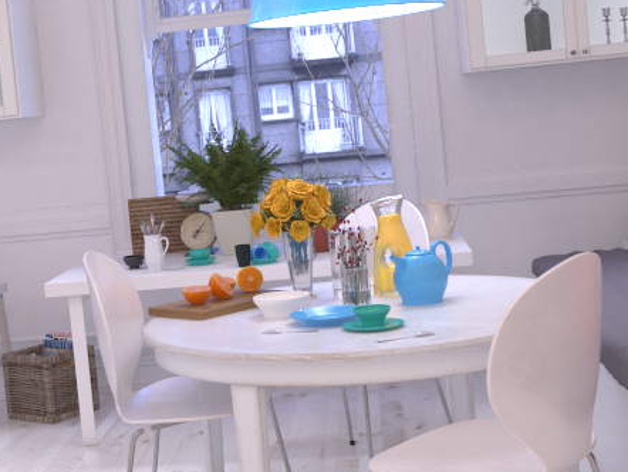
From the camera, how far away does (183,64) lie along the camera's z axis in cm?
872

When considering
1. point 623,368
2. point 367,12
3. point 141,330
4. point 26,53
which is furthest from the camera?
point 26,53

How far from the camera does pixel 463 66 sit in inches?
203

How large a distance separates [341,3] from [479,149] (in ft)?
7.01

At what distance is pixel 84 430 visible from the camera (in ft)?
15.0

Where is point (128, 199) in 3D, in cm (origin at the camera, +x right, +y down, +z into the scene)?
(-76, -15, 515)

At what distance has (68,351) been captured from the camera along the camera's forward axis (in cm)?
507

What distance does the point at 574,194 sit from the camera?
17.7 ft

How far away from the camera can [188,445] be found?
4529 millimetres

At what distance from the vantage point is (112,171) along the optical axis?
215 inches

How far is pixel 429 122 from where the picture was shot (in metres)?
5.38

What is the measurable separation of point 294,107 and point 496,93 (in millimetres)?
3494

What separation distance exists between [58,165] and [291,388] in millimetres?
1400

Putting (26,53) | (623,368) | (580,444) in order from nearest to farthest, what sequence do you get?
(580,444) < (623,368) < (26,53)

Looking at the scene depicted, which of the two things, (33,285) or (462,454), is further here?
(33,285)

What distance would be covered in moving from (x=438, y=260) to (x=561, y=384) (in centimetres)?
94

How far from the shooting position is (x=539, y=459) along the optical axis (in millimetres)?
2595

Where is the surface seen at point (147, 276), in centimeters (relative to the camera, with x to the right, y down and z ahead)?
(-59, 15, 447)

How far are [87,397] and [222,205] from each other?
0.92 metres

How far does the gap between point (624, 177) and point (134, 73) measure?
209 centimetres

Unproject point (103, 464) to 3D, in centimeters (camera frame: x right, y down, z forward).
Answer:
(-73, 79, 436)

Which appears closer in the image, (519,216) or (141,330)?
(141,330)

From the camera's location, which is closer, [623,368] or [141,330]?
[623,368]
